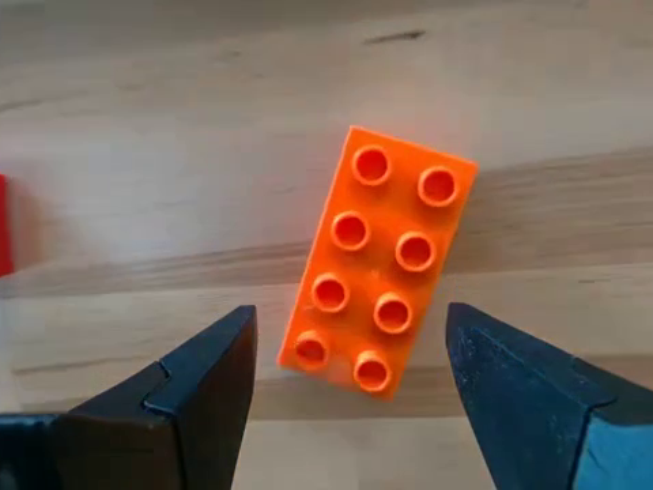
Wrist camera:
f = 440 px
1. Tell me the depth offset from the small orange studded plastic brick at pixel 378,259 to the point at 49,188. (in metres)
0.032 m
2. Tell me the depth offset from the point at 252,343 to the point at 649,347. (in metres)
0.039 m
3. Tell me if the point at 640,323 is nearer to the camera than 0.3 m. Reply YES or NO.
YES
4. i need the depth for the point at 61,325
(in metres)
0.147 m
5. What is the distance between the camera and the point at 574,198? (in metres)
0.132 m
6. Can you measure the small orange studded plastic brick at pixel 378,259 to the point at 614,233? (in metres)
0.076 m
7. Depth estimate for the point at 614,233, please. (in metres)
0.132 m
